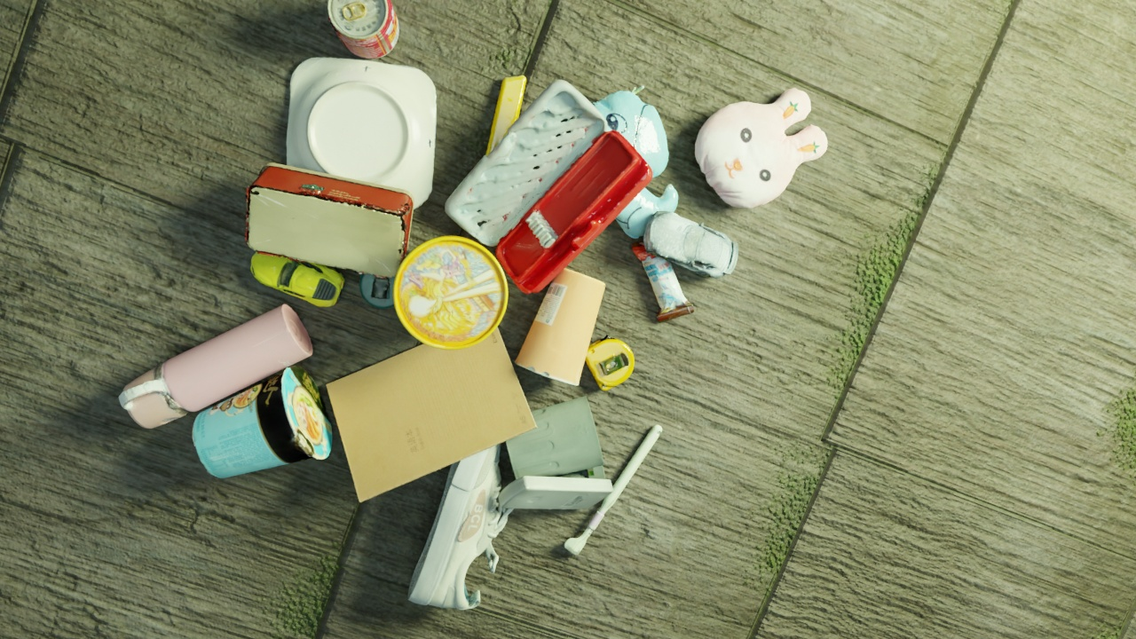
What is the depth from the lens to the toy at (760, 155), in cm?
94.4
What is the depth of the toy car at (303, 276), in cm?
91.7
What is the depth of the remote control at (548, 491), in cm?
94.5
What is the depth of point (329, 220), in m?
0.841
